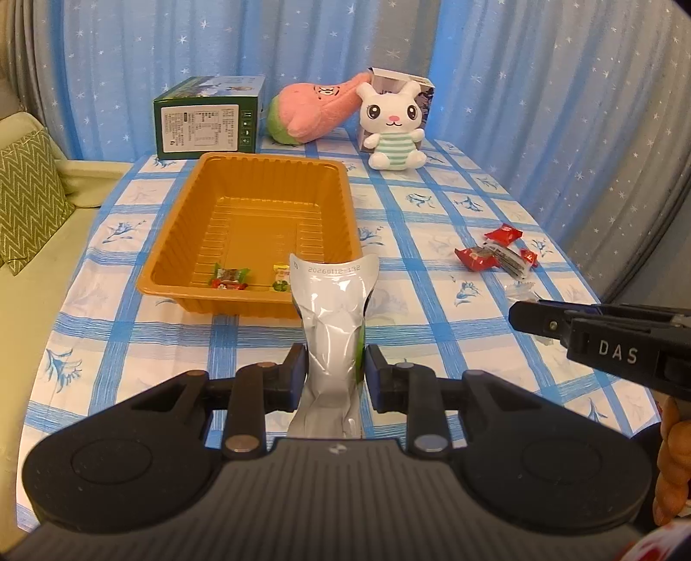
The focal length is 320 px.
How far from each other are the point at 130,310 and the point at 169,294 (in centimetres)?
9.8

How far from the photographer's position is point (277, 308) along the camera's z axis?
0.990 feet

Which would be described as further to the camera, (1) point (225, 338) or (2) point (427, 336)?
(2) point (427, 336)

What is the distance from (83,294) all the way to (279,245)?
26.2 centimetres

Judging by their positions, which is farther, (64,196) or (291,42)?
(64,196)

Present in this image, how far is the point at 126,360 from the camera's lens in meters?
0.259

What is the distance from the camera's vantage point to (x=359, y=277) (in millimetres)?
166

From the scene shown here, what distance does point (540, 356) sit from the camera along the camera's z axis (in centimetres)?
34.0

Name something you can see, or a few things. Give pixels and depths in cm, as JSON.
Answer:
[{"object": "silver snack pouch", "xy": [333, 319], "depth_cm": 15.0}, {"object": "white bunny plush", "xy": [395, 127], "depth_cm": 56.8}, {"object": "pink plush", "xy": [318, 110], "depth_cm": 59.7}, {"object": "green box", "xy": [210, 117], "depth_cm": 51.0}, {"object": "orange tray", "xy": [264, 171], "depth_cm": 45.1}]

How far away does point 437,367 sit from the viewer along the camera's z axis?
0.316m

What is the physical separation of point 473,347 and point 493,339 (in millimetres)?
34

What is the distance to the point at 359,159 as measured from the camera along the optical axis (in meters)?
0.646

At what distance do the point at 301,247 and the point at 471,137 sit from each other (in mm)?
728

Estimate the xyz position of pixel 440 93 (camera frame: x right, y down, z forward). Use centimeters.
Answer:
(29.8, -52.0, 79.9)

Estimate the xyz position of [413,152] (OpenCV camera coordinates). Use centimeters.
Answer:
(15.0, -23.8, 59.2)

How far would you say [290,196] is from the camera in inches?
18.76

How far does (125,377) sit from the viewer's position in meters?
0.246
